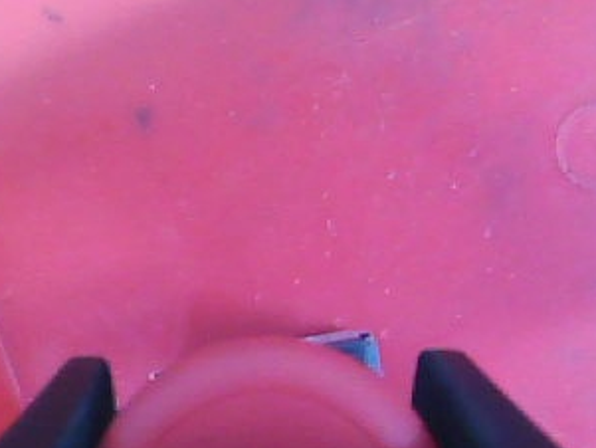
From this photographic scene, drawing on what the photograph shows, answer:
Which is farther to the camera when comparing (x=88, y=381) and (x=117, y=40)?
(x=117, y=40)

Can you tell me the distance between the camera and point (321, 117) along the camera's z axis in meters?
0.190

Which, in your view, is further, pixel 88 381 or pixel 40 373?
pixel 40 373

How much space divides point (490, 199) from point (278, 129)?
0.043 m

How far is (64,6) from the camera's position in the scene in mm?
190

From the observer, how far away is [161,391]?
0.107 m

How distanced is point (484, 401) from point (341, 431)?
0.015 m

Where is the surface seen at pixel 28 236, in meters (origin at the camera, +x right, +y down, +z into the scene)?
(-0.052, 0.002, 0.188)

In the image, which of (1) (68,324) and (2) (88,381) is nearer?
(2) (88,381)

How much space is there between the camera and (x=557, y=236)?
190 millimetres

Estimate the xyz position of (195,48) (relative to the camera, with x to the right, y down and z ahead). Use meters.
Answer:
(-0.020, -0.034, 0.190)

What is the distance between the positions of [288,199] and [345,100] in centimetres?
2.2

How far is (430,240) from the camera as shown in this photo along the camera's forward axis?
7.45 inches

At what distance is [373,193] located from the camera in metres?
0.190

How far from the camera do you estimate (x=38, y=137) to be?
189 millimetres

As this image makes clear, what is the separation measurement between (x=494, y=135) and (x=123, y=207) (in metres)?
0.073

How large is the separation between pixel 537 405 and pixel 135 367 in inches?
3.01

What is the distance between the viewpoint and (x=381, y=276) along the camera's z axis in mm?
189

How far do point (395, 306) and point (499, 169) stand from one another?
3.3 cm

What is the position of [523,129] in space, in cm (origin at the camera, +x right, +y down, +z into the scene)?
(4.4, -1.8, 19.0)

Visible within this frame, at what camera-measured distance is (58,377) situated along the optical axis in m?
0.109
